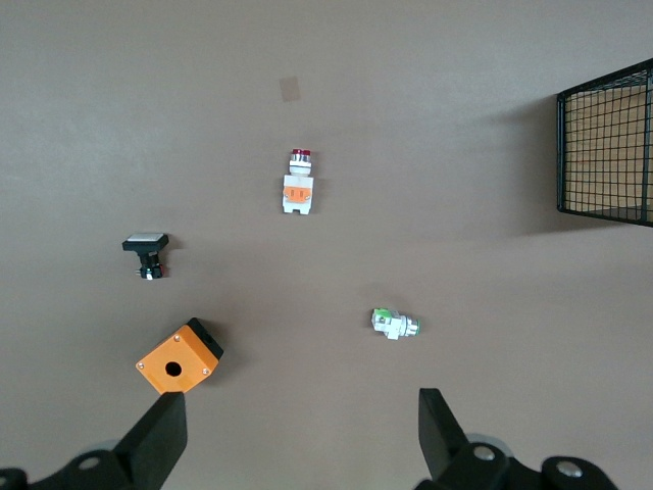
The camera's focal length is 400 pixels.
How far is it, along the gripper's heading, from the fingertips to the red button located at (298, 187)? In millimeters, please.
361 millimeters in the pointing direction.
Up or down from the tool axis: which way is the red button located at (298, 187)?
Move up.
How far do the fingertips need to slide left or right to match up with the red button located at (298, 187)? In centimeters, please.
Best guess: 3.1 centimeters to the left.
